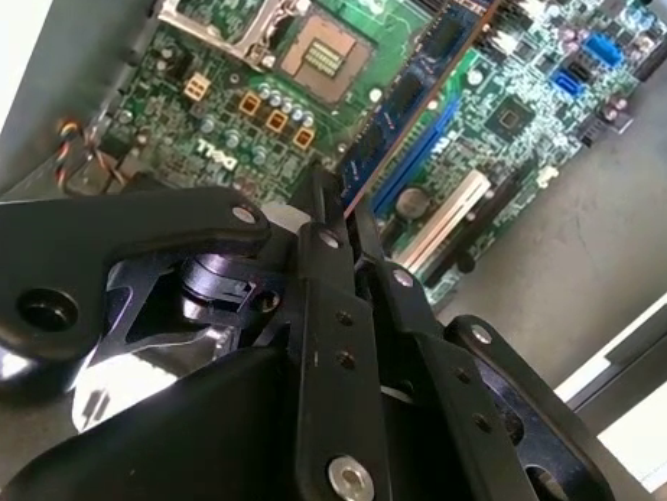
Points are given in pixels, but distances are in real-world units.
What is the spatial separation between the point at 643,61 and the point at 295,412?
330 mm

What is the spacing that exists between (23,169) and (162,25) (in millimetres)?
116

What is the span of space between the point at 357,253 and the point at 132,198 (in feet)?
0.18

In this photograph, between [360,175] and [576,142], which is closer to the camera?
[360,175]

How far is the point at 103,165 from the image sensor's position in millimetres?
305

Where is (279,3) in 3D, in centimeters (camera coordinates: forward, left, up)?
(29.4, 2.9, 13.0)

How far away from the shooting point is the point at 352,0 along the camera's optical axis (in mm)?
301

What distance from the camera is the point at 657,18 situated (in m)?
0.31

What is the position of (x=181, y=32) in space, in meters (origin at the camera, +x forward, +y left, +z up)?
(0.306, 0.084, 0.120)

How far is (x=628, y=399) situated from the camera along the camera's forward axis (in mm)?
234

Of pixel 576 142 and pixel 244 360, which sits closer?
pixel 244 360

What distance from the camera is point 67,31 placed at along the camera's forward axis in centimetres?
19.7

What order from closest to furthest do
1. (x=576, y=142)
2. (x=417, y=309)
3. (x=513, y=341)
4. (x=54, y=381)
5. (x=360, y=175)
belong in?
(x=54, y=381) → (x=417, y=309) → (x=360, y=175) → (x=513, y=341) → (x=576, y=142)

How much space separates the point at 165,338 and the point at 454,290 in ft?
1.02

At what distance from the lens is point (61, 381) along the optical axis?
68 millimetres

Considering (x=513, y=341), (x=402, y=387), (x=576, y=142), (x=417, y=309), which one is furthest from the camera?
(x=576, y=142)

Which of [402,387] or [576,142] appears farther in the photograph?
[576,142]

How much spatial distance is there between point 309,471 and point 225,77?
29.0cm

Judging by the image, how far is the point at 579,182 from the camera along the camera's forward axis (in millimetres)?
336

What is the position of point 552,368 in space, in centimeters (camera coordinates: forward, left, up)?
(28.5, -10.6, -5.7)

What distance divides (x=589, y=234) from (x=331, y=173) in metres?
0.20

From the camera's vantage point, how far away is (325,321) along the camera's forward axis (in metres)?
0.09

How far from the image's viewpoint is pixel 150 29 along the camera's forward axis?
1.009ft
